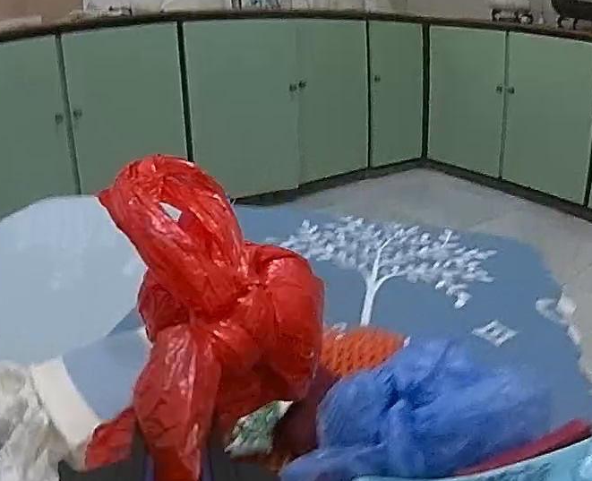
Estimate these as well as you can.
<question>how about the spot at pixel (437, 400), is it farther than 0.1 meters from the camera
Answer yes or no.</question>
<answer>Yes.</answer>
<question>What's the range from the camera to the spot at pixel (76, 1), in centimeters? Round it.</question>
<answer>170 centimeters.</answer>
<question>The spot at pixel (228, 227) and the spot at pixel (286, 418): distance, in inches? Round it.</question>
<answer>5 inches.</answer>
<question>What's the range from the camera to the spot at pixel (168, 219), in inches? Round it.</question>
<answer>5 inches.</answer>
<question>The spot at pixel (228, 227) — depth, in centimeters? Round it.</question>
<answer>13 centimeters.</answer>
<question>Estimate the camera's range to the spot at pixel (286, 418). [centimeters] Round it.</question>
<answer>23 centimeters.</answer>
